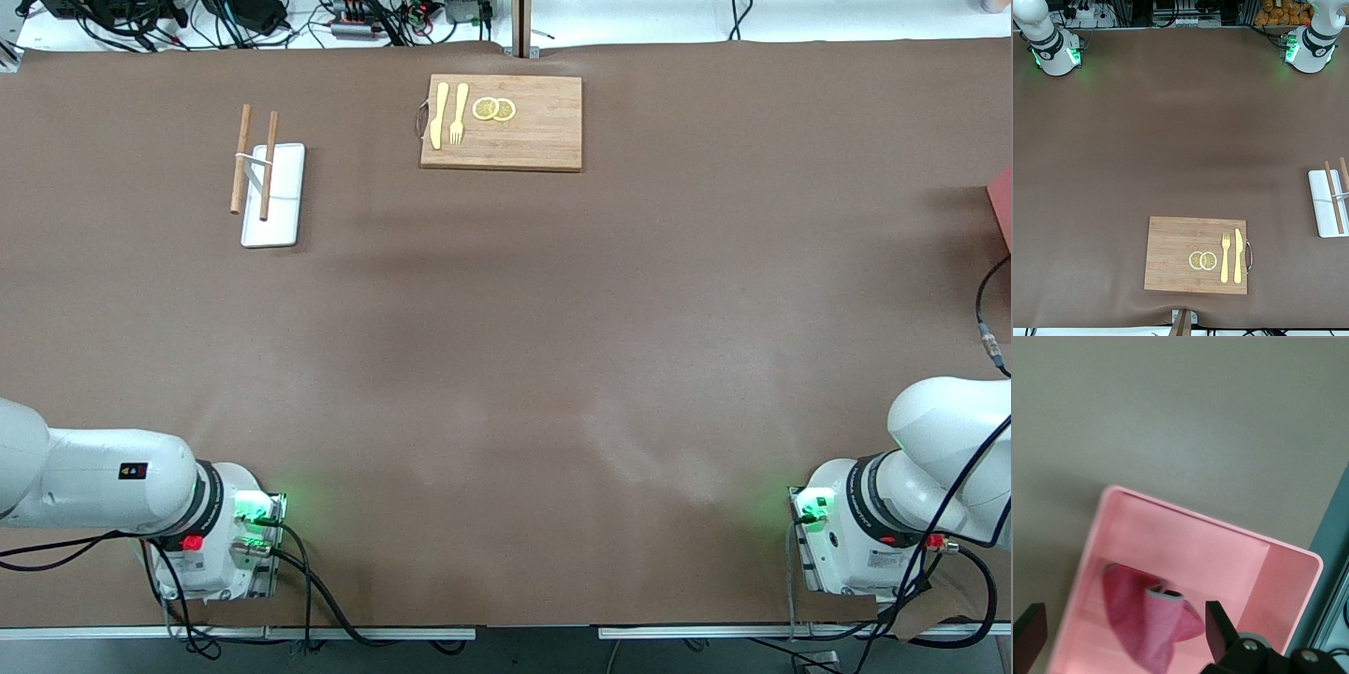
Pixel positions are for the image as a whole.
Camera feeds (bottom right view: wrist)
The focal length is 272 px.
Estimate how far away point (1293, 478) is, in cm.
36.6
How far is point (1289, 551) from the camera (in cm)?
33.7
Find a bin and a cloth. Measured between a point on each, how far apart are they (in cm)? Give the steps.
Bin: pixel (1185, 541), depth ~ 37.4 cm
Cloth: pixel (1144, 618), depth ~ 30.9 cm
Offset in the image plane ~ 9.9 cm
Depth offset = 37.4 - 30.9 = 6.5 cm
Straight-line distance = sqrt(offset in the image plane**2 + depth offset**2) = sqrt(9.9**2 + 6.5**2) = 11.8 cm
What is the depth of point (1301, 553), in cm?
30.5
